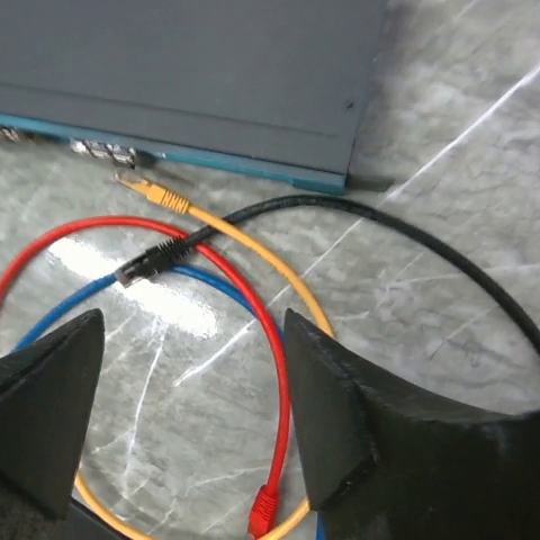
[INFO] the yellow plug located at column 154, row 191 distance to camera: 24.4 cm
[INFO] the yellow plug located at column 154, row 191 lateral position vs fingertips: 2.4 cm to the left
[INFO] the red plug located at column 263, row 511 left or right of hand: right
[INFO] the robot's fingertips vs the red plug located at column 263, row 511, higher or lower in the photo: higher
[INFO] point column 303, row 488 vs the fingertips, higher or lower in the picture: lower
